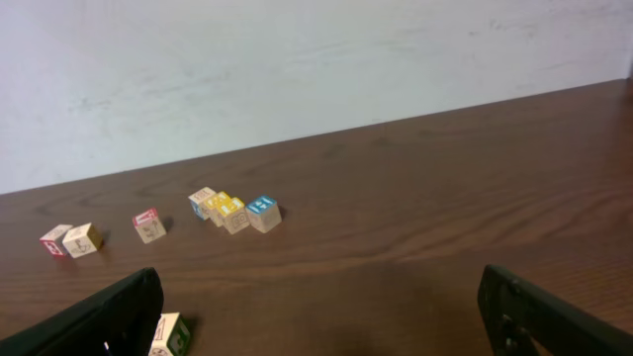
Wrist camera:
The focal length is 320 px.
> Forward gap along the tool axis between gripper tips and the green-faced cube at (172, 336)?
The green-faced cube at (172, 336): 0.110 m.
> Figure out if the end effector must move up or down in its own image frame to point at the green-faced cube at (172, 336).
Direction: down.
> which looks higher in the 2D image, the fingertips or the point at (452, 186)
The point at (452, 186) is higher in the 2D image.
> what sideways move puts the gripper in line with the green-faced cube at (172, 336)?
Looks like 0.116 m left.
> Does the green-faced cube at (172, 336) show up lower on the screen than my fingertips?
Yes.
